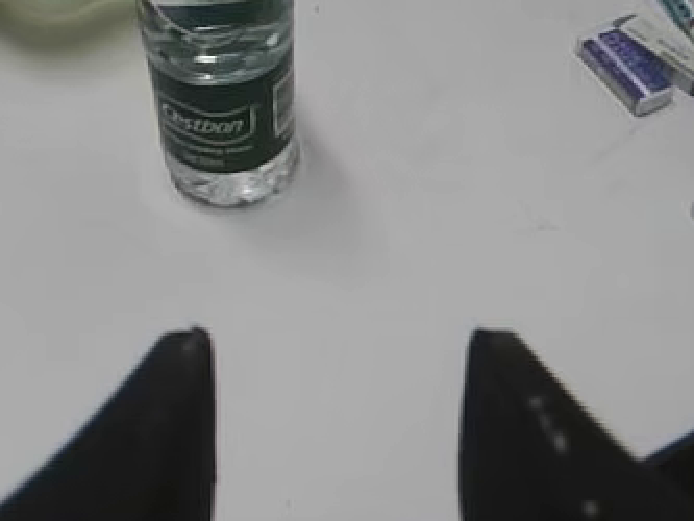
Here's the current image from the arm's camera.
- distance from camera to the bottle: 0.36 m.
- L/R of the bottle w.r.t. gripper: Left.
